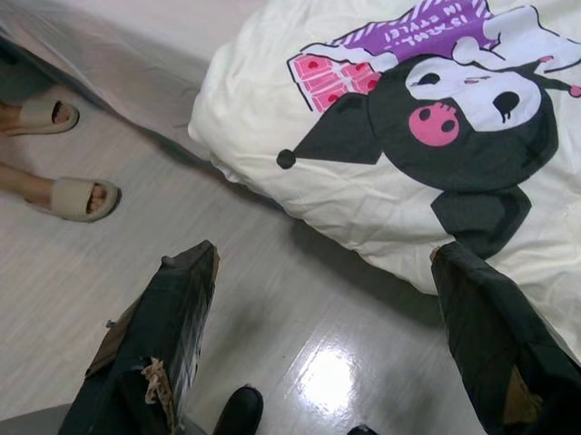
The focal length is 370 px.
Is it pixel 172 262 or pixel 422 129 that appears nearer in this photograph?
pixel 172 262

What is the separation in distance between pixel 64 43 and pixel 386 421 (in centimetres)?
95.8

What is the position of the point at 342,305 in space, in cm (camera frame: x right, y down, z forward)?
(10.9, 18.8, 74.3)

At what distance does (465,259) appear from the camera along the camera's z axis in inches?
3.65

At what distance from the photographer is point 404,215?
0.32m

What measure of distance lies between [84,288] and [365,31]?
840mm

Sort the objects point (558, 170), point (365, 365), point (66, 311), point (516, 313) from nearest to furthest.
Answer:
point (516, 313), point (558, 170), point (365, 365), point (66, 311)

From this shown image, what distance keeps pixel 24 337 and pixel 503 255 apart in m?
1.00

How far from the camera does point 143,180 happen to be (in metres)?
0.99

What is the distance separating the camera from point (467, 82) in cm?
31.4

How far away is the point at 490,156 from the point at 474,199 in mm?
37

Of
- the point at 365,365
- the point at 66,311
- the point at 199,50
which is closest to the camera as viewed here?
the point at 199,50

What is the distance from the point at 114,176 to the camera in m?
1.01

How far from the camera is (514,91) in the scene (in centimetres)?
30.2

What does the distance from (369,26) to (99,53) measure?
561 millimetres

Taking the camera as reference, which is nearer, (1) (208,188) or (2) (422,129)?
(2) (422,129)

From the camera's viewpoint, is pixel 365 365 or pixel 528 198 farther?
pixel 365 365

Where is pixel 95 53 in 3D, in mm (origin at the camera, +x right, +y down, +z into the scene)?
(-366, -304, 701)

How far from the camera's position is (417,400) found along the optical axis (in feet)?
2.12

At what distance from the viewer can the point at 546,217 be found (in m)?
0.28

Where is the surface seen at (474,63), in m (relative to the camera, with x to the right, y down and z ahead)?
(0.163, -0.131, 0.322)

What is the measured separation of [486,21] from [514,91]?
87 millimetres

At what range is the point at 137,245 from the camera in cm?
90.0
